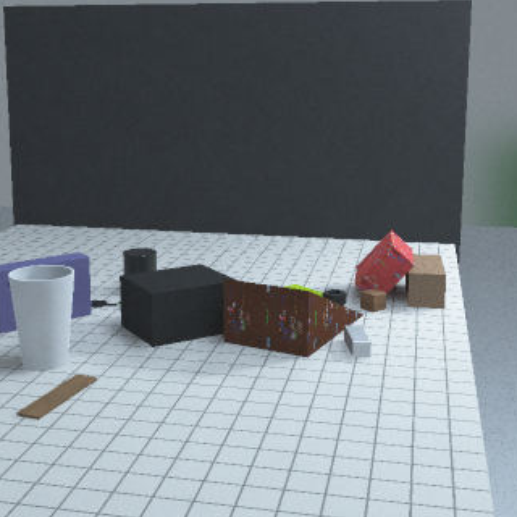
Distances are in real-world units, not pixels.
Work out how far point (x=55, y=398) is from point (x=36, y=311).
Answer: 117 millimeters
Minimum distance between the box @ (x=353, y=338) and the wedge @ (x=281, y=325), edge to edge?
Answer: 16 millimeters
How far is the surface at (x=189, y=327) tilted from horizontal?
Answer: 90 degrees
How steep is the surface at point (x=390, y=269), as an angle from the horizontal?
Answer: 90 degrees
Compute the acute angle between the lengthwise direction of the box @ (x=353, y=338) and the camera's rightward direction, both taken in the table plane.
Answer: 86 degrees
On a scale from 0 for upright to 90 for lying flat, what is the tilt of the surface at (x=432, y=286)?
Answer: 0 degrees
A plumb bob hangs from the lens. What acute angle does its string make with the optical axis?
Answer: 76 degrees
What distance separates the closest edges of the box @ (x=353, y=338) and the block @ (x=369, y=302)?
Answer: 126 millimeters
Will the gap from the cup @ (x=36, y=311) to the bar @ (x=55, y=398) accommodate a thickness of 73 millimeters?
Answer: no
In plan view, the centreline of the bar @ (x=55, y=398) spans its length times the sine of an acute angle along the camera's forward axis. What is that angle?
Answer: 70 degrees
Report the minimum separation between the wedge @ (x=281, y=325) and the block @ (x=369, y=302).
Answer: 18 millimeters
